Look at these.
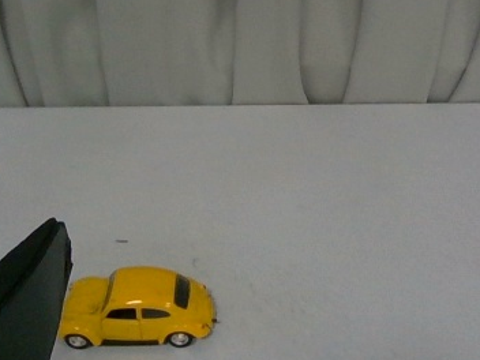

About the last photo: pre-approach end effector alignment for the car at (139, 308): left 2 in, down 8 in
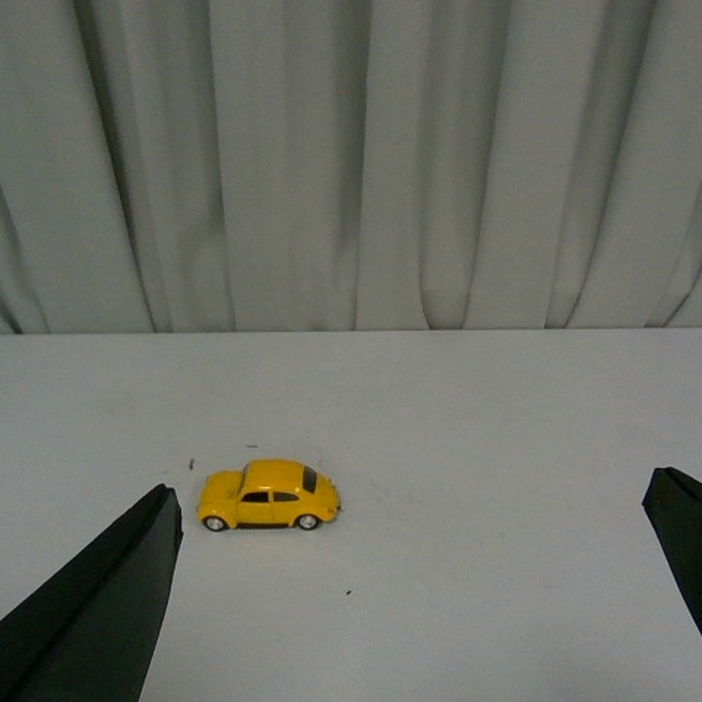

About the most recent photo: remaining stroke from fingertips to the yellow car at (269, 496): 9 in
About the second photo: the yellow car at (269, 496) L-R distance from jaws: left 2 in
